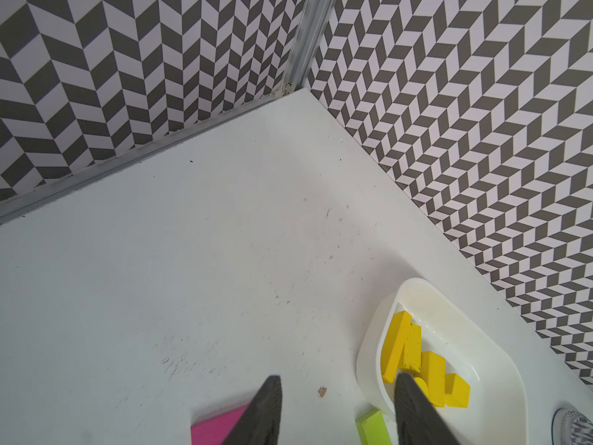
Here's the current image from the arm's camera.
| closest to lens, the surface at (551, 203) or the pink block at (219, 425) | The pink block at (219, 425). |
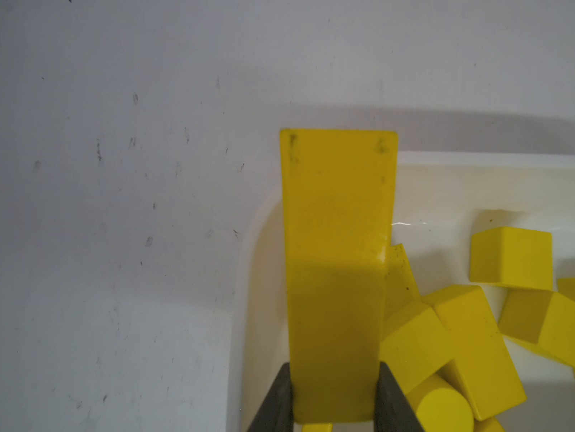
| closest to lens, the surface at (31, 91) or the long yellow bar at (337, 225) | The long yellow bar at (337, 225). |
